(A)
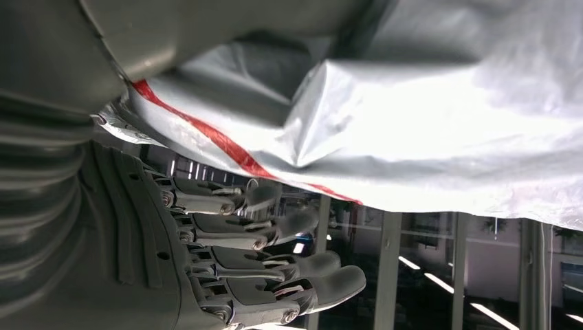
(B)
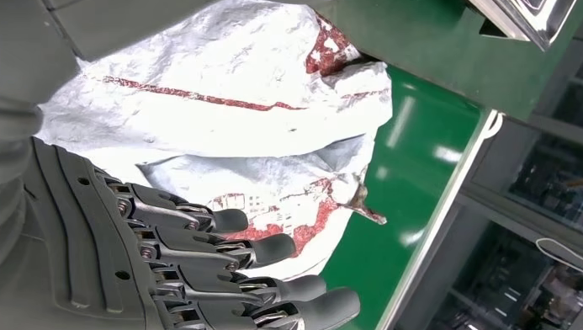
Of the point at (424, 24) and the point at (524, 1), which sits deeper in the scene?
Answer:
The point at (424, 24).
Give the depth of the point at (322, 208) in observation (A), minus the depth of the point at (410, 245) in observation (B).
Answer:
7 ft.
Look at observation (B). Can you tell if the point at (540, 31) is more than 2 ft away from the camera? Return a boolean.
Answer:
False
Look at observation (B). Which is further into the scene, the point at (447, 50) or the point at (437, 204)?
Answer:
The point at (437, 204).
